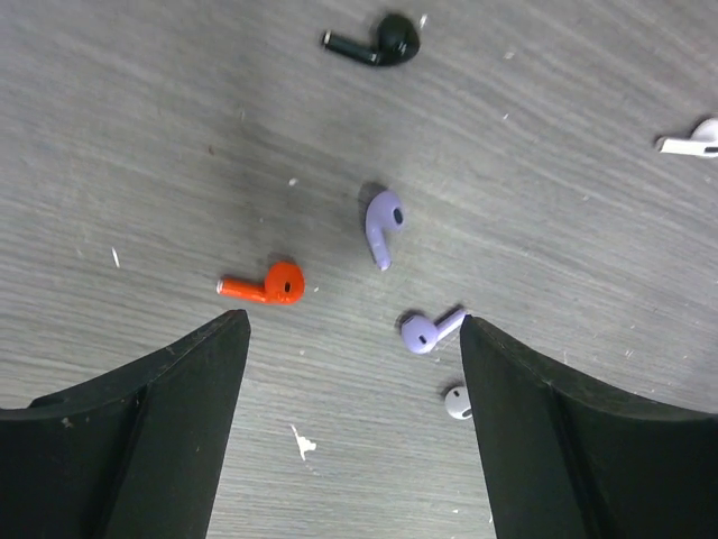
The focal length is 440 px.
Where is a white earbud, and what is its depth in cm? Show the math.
Pixel: (457, 403)
Edge pixels: (453, 387), (461, 419)
Size in the image = √((461 − 453)² + (419 − 387)²) = 33 px
Physical size ≈ 1.7 cm
Distance = focal length × physical size / size in the image = 440 × 1.7 / 33 = 22.7 cm
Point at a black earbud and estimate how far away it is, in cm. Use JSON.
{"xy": [397, 36], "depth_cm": 14.5}
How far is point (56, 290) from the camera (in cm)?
15.6
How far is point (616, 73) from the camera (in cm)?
17.8
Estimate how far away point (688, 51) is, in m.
0.183
